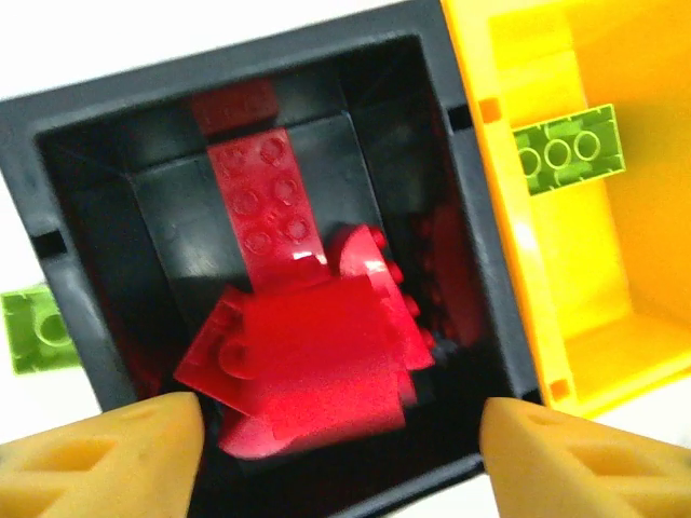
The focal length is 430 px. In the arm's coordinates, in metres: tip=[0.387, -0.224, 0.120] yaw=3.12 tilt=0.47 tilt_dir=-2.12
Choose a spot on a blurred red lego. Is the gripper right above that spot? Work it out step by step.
Blurred red lego: at (313, 379)
Going straight down, the gripper lands at: (304, 358)
Error right in the picture ~ 0.003 m
Error up in the picture ~ -0.007 m
Picture right, in the arm's axes = (cos(yaw), sin(yaw)) = (cos(3.12), sin(3.12)) = (-1.000, 0.022)
Picture up, in the arm's axes = (-sin(yaw), cos(yaw)) = (-0.022, -1.000)
Move = error right * picture right + error up * picture up = 0.003 * (-1.000, 0.022) + (-0.007) * (-0.022, -1.000) = (-0.003, 0.007) m
Goal = tip + move = (0.387, -0.224) + (-0.003, 0.007) = (0.384, -0.217) m
Length of the move = sqrt((-0.003)**2 + 0.007**2) = 0.008 m
Lined up (within 0.02 m)? 0.008 < 0.02, so yes
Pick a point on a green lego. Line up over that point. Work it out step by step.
Green lego: at (567, 151)
Going straight down, the gripper lands at: (304, 358)
Error right in the picture ~ 0.123 m
Error up in the picture ~ 0.080 m
Picture right, in the arm's axes = (cos(yaw), sin(yaw)) = (cos(3.12), sin(3.12)) = (-1.000, 0.022)
Picture up, in the arm's axes = (-sin(yaw), cos(yaw)) = (-0.022, -1.000)
Move = error right * picture right + error up * picture up = 0.123 * (-1.000, 0.022) + 0.080 * (-0.022, -1.000) = (-0.125, -0.077) m
Goal = tip + move = (0.387, -0.224) + (-0.125, -0.077) = (0.262, -0.301) m
Length of the move = sqrt((-0.125)**2 + (-0.077)**2) = 0.147 m
Lined up before moving (within 0.02 m)? 0.147 >= 0.02, so no
